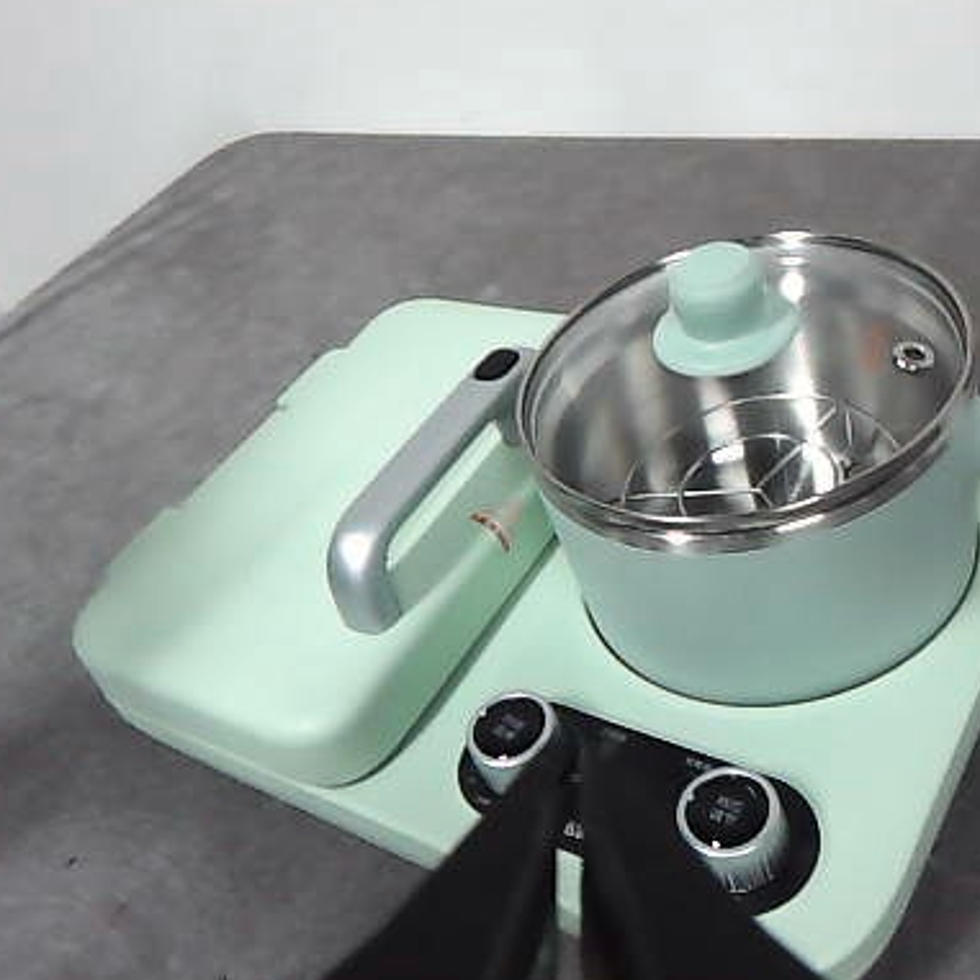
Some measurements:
Seen from the wrist camera, the steamer at (775, 590) is offset from the fingertips by 0.07 m to the right.
To bring the tool in line with the lid at (749, 381), nudge it right.
